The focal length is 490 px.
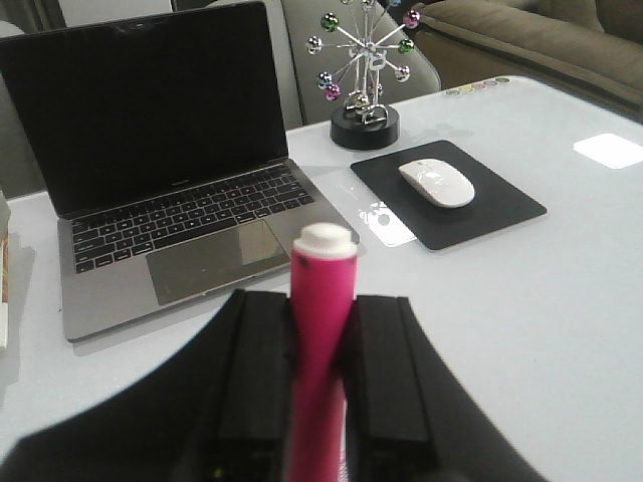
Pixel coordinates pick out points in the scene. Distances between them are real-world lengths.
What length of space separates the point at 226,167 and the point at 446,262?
0.318 m

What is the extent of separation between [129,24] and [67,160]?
0.559 ft

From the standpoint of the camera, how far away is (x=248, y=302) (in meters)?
0.111

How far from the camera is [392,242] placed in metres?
0.553

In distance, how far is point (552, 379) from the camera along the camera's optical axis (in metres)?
0.405

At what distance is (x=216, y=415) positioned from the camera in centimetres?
7.6

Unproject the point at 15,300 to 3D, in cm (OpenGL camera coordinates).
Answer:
(-31.2, -8.3, -50.5)

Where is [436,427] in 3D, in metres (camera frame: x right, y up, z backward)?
(0.017, -0.031, -0.074)

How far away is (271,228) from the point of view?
56.6 cm

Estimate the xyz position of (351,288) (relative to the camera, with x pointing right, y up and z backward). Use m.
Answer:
(0.006, -0.015, -0.109)

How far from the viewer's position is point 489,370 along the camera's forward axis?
41.5 centimetres

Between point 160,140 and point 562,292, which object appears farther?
point 160,140

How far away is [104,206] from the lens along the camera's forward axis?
2.010 ft

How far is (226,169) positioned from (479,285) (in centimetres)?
36.0

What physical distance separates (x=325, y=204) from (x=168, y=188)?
0.207 m

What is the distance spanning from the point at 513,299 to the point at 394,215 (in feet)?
0.564

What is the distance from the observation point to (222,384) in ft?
0.269

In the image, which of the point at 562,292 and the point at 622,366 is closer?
the point at 622,366

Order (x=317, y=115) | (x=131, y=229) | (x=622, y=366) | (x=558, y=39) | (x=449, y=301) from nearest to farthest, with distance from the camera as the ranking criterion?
(x=622, y=366) → (x=449, y=301) → (x=131, y=229) → (x=317, y=115) → (x=558, y=39)

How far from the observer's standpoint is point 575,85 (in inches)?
48.59

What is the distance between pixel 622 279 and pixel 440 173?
0.227 m

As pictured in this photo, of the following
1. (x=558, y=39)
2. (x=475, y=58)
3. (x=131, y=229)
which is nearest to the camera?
(x=131, y=229)

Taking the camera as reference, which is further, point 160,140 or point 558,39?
point 558,39
